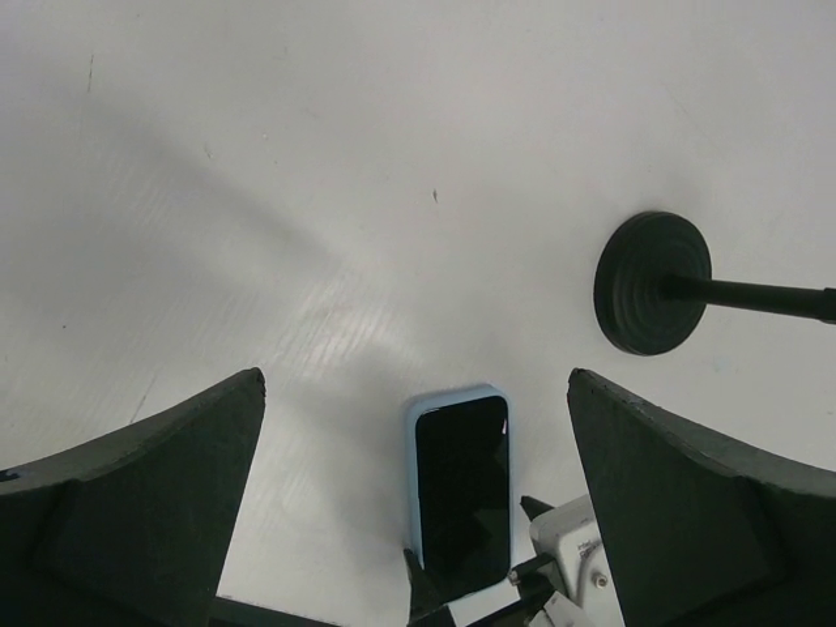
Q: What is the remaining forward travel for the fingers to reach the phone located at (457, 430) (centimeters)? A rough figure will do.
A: About 8 centimetres.
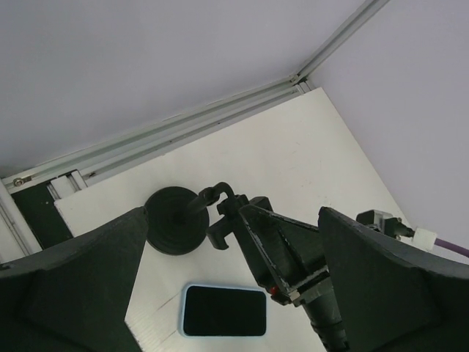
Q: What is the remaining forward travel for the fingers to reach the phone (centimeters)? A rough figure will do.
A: About 4 centimetres.
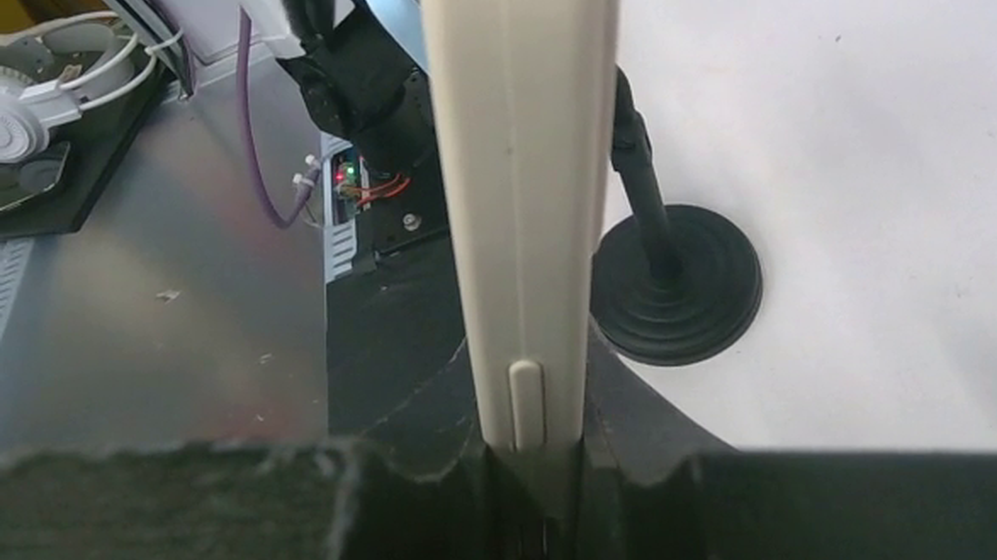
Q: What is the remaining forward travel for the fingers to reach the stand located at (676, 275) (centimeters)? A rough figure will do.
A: About 16 centimetres.
